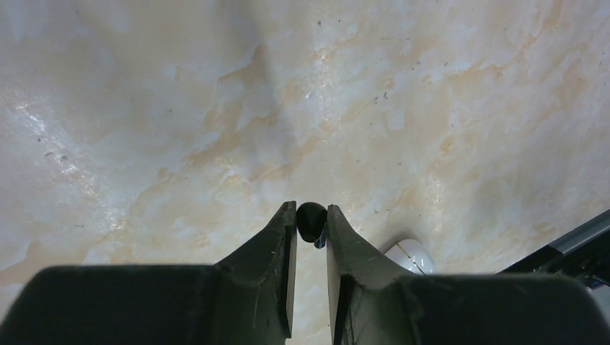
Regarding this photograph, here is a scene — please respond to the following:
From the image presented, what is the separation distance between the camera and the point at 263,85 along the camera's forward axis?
160 mm

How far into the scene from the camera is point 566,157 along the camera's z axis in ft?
0.992

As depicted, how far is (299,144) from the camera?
0.604 ft

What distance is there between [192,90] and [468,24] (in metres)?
0.169

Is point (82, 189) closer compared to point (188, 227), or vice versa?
point (82, 189)

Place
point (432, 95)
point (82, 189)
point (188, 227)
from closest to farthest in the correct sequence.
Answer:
1. point (82, 189)
2. point (188, 227)
3. point (432, 95)

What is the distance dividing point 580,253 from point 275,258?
50.3 cm

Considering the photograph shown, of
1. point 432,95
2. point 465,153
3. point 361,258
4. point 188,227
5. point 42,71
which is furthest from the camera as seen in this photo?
point 465,153

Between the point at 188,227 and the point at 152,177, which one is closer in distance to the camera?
the point at 152,177

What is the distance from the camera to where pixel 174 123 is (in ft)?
0.500

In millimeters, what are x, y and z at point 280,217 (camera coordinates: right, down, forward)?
(-12, 18, 122)

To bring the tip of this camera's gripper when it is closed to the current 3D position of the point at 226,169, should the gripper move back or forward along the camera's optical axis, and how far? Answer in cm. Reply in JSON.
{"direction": "forward", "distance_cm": 2.5}

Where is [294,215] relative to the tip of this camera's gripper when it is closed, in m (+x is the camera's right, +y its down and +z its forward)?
(-0.007, -0.001, -0.014)

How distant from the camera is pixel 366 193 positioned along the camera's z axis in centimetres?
22.3

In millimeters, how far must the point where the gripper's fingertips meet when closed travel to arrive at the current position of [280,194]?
50

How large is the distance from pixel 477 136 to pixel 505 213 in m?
0.115

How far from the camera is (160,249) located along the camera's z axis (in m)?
0.181

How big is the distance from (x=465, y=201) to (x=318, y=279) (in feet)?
0.477

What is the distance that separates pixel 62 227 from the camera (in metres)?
0.155

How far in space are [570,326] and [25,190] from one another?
192 millimetres

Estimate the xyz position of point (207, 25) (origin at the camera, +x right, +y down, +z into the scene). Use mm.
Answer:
(-46, -66, 139)

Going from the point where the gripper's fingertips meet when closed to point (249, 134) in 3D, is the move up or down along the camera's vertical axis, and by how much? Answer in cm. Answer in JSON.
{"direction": "up", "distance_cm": 4.0}

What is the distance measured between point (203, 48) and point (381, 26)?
95mm

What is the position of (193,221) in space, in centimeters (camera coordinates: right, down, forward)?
(-6.8, 2.9, 18.1)

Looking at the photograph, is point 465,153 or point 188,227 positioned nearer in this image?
point 188,227

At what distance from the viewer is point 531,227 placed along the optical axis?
34.2 cm

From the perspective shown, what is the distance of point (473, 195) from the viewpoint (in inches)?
10.77
